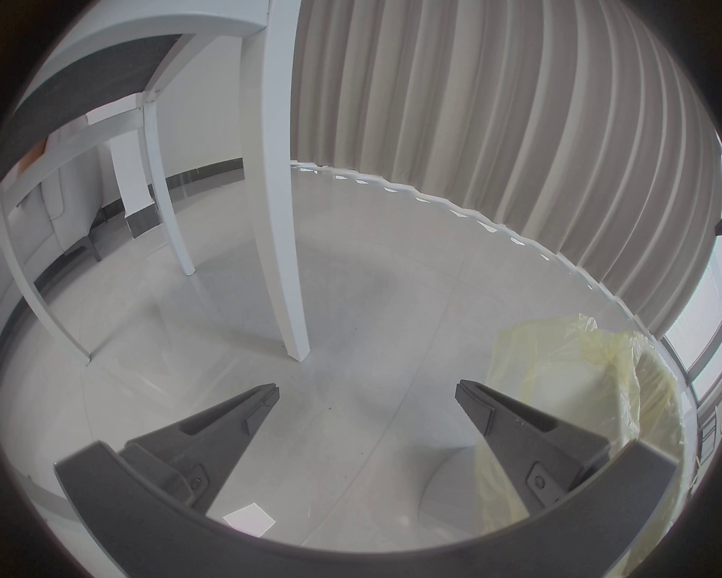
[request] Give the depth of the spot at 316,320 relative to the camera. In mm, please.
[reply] 352 mm
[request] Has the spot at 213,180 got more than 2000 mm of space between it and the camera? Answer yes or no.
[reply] no
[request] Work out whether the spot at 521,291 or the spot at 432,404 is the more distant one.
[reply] the spot at 521,291
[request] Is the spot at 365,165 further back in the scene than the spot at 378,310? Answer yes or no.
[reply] yes
